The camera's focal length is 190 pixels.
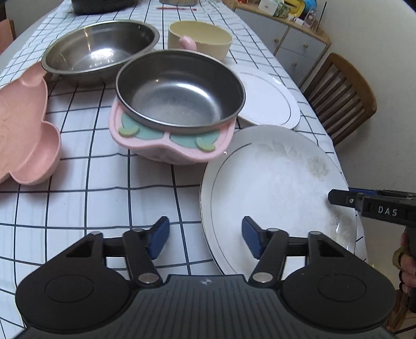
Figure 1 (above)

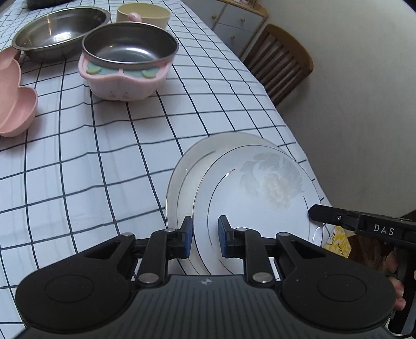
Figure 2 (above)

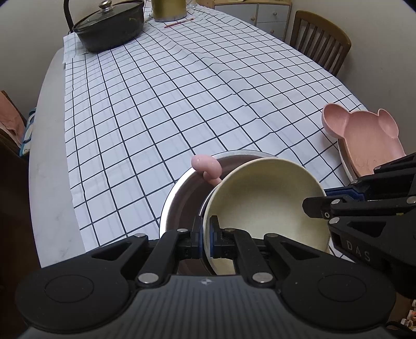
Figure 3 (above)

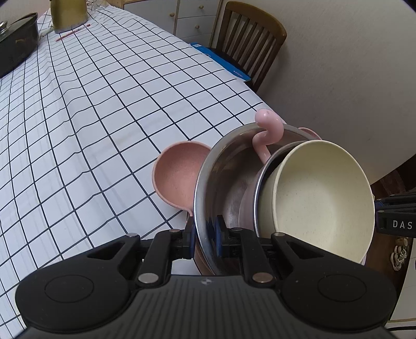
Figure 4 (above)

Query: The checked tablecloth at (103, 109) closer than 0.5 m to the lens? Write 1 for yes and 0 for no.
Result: 1
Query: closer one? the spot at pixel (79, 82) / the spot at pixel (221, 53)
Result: the spot at pixel (79, 82)
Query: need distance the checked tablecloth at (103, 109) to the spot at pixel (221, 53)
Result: about 0.940 m
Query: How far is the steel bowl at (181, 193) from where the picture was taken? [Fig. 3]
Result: about 0.208 m
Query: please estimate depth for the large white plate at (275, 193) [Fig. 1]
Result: about 0.217 m
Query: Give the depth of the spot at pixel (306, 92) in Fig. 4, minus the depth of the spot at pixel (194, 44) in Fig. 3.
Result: 0.325 m
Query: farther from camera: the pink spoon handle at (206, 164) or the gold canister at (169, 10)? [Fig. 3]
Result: the gold canister
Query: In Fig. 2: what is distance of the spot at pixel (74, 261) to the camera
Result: about 0.061 m
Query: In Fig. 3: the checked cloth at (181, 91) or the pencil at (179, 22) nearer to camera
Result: the checked cloth
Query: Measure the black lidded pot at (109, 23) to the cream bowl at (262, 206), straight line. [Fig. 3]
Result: about 0.654 m
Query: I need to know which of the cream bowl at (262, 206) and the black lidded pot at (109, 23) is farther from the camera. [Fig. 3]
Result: the black lidded pot
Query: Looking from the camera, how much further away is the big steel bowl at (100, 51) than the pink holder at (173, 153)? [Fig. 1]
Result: about 0.122 m
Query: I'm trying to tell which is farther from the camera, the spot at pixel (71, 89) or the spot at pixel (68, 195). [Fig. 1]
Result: the spot at pixel (71, 89)
